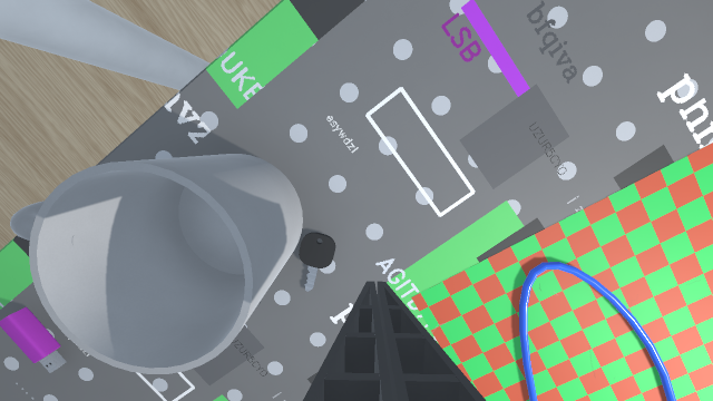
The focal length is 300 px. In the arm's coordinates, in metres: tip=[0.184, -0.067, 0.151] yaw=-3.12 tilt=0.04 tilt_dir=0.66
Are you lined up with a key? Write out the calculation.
Key: pixel (315, 254)
Spot straight below the gripper: (372, 246)
Gap right in the picture ~ -0.037 m
Gap up in the picture ~ -0.005 m
Picture right, in the arm's axes = (cos(yaw), sin(yaw)) = (cos(-3.12), sin(-3.12)) = (-1.000, -0.022)
Picture up, in the arm's axes = (-sin(yaw), cos(yaw)) = (0.022, -1.000)
Move = gap right * picture right + gap up * picture up = -0.037 * (-1.000, -0.022) + (-0.005) * (0.022, -1.000) = (0.037, 0.006) m
Goal = tip + move = (0.184, -0.067) + (0.037, 0.006) = (0.221, -0.061) m
Distance to move = sqrt(0.037**2 + 0.006**2) = 0.037 m
Lined up (within 0.02 m)? 0.037 >= 0.02, so no
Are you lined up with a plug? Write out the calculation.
Plug: pixel (32, 339)
Spot straight below the gripper: (372, 246)
Gap right in the picture ~ -0.237 m
Gap up in the picture ~ -0.072 m
Picture right, in the arm's axes = (cos(yaw), sin(yaw)) = (cos(-3.12), sin(-3.12)) = (-1.000, -0.022)
Picture up, in the arm's axes = (-sin(yaw), cos(yaw)) = (0.022, -1.000)
Move = gap right * picture right + gap up * picture up = -0.237 * (-1.000, -0.022) + (-0.072) * (0.022, -1.000) = (0.235, 0.077) m
Goal = tip + move = (0.184, -0.067) + (0.235, 0.077) = (0.419, 0.010) m
Distance to move = sqrt(0.235**2 + 0.077**2) = 0.247 m
Lined up (within 0.02 m)? 0.247 >= 0.02, so no
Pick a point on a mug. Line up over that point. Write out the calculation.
Mug: pixel (160, 255)
Spot straight below the gripper: (372, 246)
Gap right in the picture ~ -0.125 m
Gap up in the picture ~ 0.001 m
Picture right, in the arm's axes = (cos(yaw), sin(yaw)) = (cos(-3.12), sin(-3.12)) = (-1.000, -0.022)
Picture up, in the arm's axes = (-sin(yaw), cos(yaw)) = (0.022, -1.000)
Move = gap right * picture right + gap up * picture up = -0.125 * (-1.000, -0.022) + 0.001 * (0.022, -1.000) = (0.125, 0.002) m
Goal = tip + move = (0.184, -0.067) + (0.125, 0.002) = (0.309, -0.065) m
Distance to move = sqrt(0.125**2 + 0.002**2) = 0.125 m
Already lined up (within 0.02 m)? 0.125 >= 0.02, so no
